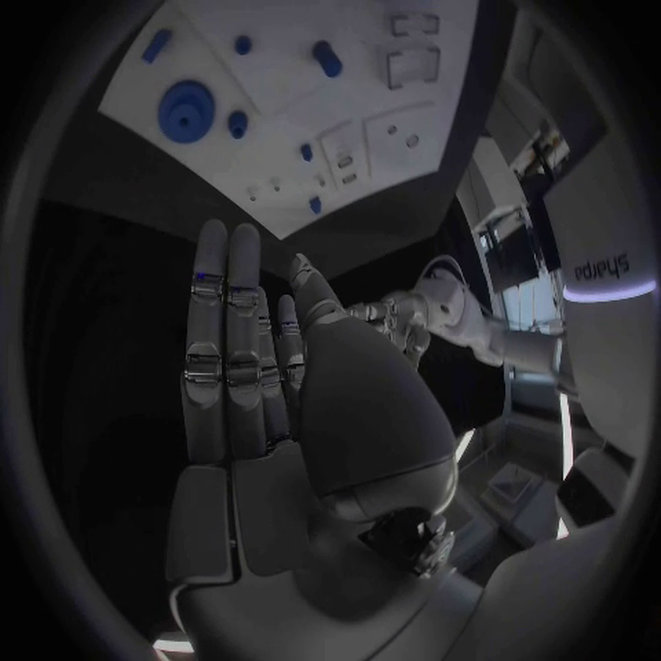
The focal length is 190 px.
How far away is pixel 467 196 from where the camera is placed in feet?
3.536

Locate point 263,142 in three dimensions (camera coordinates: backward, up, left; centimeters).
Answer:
(-18.2, 19.1, 7.9)

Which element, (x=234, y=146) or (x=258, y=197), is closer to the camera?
(x=234, y=146)

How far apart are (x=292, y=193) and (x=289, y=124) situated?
11.6 cm

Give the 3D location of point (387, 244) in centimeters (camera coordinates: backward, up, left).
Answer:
(-60.2, 23.9, -21.8)

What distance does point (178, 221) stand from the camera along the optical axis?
0.230 m

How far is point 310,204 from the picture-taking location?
313mm

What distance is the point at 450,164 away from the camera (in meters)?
0.281

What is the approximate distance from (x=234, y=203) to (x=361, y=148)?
0.697 feet

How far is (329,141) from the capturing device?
0.202 meters

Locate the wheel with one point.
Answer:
(182, 112)

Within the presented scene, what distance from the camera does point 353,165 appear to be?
0.834ft

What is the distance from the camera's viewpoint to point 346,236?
18.87 inches

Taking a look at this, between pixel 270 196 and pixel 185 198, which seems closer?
pixel 185 198

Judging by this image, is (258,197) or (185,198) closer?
(185,198)

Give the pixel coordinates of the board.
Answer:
[358,84]

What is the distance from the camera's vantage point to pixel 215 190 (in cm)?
21.8

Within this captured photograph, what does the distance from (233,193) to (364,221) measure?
0.317m

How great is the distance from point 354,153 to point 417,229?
0.410 metres
